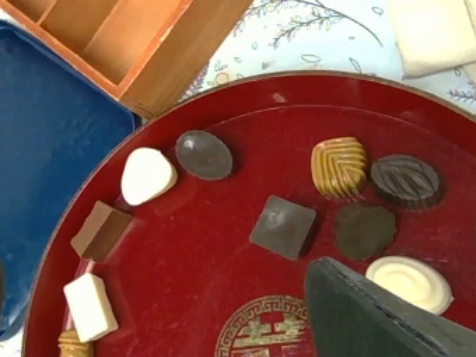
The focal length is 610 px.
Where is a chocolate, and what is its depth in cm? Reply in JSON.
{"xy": [405, 178], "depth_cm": 28.7}
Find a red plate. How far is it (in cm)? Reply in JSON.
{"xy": [206, 349], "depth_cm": 33.1}
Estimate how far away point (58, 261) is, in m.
0.371
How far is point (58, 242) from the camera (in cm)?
37.0
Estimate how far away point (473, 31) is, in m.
0.283
